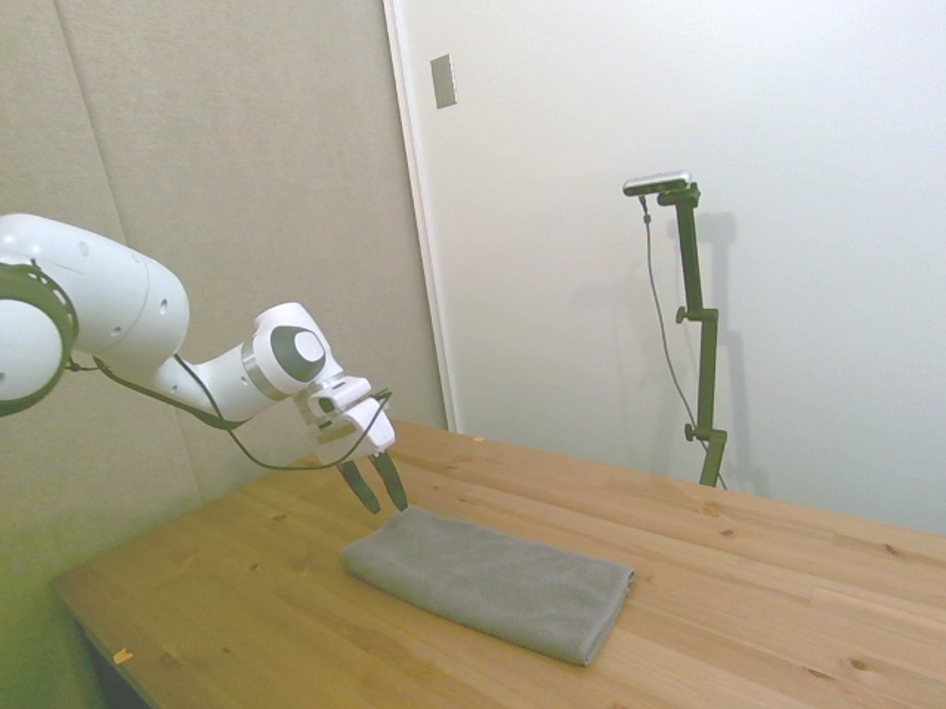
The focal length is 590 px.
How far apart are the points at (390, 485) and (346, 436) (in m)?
0.099
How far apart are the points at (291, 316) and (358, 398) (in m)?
0.156
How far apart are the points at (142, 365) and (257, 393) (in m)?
0.186
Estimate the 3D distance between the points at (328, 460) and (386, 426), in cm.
16.9
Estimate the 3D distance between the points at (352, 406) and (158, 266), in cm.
32.5
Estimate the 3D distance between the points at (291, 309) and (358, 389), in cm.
15.9
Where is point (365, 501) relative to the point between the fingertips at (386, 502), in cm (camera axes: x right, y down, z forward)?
-3.7, 0.3, 2.2
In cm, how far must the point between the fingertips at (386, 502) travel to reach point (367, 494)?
4.5
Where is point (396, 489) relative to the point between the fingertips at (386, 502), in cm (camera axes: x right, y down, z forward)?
2.1, -3.0, -4.0
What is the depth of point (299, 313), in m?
0.881
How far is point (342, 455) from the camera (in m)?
0.915
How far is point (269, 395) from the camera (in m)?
0.792
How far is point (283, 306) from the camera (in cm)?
87.0
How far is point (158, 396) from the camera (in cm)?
71.4
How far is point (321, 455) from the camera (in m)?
0.965
